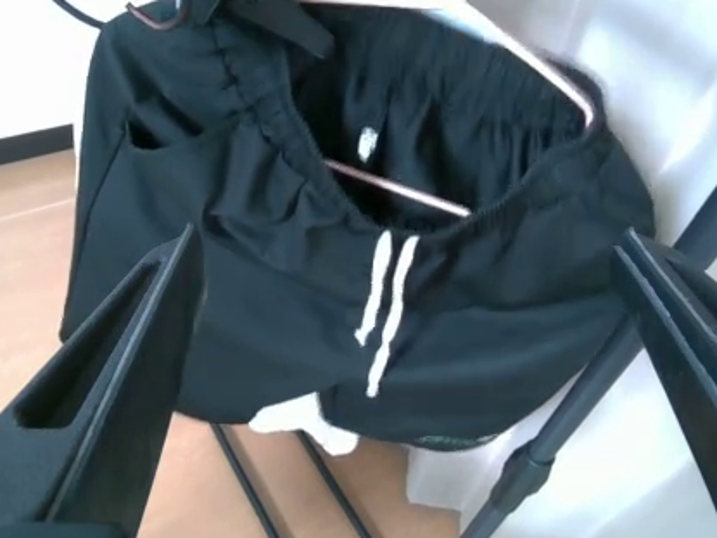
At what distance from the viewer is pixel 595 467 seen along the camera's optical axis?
82.1 cm

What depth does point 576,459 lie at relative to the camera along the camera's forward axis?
2.777 ft

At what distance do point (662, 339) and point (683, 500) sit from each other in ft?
2.405

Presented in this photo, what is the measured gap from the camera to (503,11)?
1.906 ft

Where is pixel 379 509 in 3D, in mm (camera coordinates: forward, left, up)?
(1160, -44, -507)

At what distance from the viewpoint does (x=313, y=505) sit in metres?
1.156

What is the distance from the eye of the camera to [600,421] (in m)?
0.757

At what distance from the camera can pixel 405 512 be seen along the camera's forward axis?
45.71 inches

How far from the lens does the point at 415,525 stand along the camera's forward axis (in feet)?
3.765

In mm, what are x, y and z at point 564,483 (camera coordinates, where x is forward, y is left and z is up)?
(901, -340, -354)

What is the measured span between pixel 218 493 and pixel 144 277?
116.6 centimetres

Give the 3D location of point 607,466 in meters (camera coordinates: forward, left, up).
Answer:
(0.798, -0.365, -0.289)

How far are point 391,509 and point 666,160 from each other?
91.9 cm

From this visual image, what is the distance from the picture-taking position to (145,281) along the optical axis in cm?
14.0

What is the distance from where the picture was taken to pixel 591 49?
55.2cm
